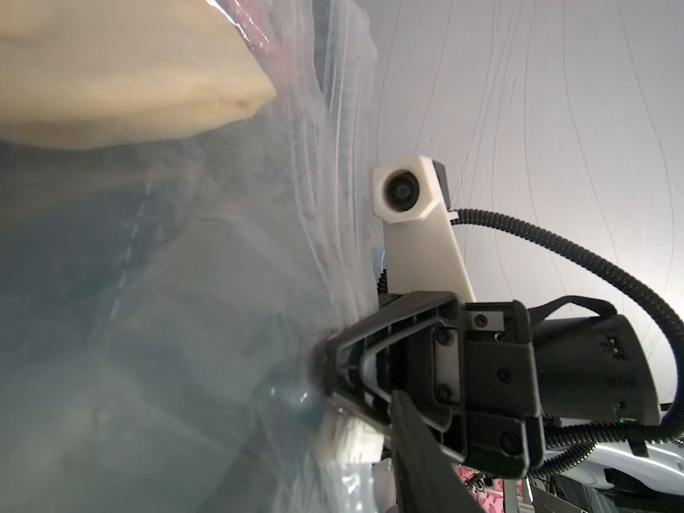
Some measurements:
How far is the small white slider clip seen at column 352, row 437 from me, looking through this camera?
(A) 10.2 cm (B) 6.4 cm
A
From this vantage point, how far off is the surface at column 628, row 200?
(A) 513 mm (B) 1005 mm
A
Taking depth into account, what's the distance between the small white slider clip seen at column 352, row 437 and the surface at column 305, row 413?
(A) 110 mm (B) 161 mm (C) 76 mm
C
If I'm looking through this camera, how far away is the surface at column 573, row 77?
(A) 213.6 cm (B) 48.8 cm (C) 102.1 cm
B
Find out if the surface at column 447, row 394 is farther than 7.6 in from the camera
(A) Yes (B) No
B
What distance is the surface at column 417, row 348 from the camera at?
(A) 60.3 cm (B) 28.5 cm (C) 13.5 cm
C
